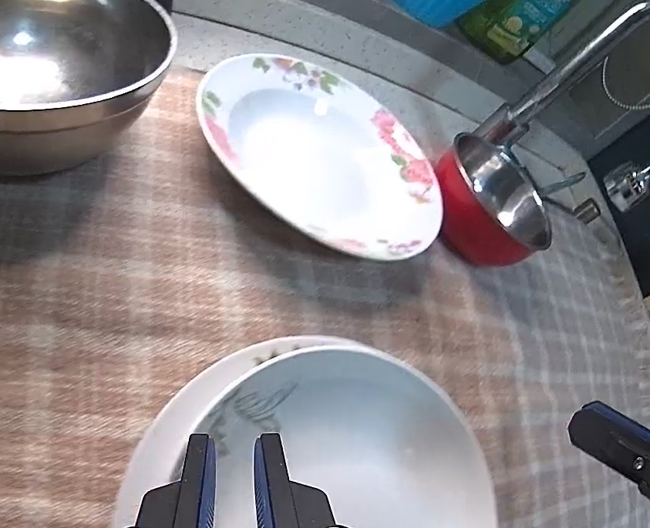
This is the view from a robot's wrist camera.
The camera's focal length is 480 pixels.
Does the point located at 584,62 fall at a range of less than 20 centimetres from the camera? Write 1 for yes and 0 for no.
0

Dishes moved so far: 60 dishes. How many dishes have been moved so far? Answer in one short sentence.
60 dishes have been moved so far.

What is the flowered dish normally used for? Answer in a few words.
Serving food

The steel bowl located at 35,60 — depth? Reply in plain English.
The distance from the camera to the steel bowl located at 35,60 is 22.5 centimetres.

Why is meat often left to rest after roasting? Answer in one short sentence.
Resting helps the meat keep its juices when it is cut.

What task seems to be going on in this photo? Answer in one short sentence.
The gripper seems to be handling or sorting dishes on a cloth-covered counter.

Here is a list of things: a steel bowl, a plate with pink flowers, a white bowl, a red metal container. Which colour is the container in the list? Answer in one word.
Red

